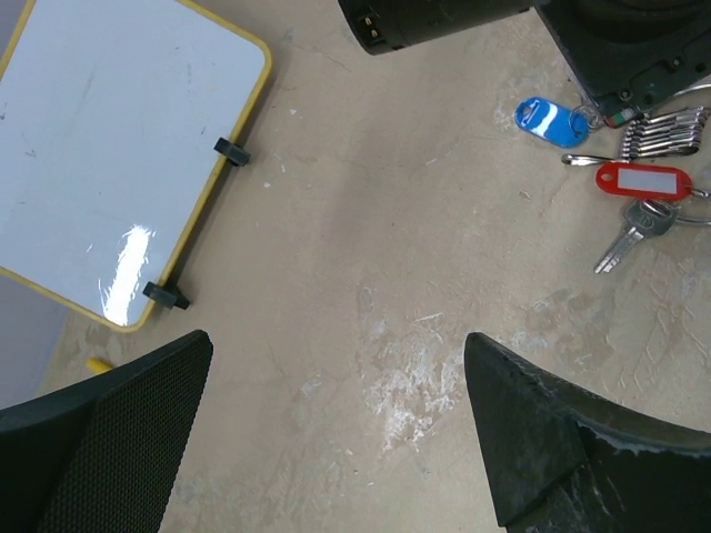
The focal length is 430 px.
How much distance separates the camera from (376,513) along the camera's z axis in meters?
0.296

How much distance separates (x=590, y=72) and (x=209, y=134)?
0.319m

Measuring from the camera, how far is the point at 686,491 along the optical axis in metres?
0.051

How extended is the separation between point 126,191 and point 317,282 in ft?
0.668

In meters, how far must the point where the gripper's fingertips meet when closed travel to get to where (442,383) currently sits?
0.163

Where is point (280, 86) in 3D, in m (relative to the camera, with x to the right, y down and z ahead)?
(-0.077, -0.176, 0.410)

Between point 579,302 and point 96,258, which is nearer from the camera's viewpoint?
point 579,302

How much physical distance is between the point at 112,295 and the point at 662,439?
440 millimetres

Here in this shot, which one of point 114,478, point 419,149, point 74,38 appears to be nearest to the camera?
point 114,478

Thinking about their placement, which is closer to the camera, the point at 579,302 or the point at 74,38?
the point at 579,302

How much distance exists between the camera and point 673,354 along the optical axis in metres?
0.232

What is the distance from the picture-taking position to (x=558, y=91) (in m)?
0.285

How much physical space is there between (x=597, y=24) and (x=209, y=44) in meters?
0.332

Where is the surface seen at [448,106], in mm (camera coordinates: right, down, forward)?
(65, -123, 321)

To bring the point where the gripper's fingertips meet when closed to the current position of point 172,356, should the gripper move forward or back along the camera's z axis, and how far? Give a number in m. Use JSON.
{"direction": "back", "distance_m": 0.032}

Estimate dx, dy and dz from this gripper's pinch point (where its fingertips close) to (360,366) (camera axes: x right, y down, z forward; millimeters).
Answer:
(8, 47, 172)

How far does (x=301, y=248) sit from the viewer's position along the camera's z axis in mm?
365

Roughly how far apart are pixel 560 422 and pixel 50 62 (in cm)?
48.4

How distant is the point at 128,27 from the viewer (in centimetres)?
37.9

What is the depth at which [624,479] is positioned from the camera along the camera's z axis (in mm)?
62

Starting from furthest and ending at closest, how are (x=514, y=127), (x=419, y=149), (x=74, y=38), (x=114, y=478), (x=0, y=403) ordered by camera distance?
(x=0, y=403), (x=74, y=38), (x=419, y=149), (x=514, y=127), (x=114, y=478)

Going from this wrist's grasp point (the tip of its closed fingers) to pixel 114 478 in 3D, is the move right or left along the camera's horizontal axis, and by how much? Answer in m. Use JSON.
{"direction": "left", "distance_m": 0.043}

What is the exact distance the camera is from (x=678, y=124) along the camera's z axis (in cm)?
24.7

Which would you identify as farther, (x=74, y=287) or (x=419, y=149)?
(x=74, y=287)

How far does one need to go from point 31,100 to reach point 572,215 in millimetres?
459

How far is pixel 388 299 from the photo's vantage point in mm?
319

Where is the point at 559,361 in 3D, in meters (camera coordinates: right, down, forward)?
(0.119, 0.055, 0.258)
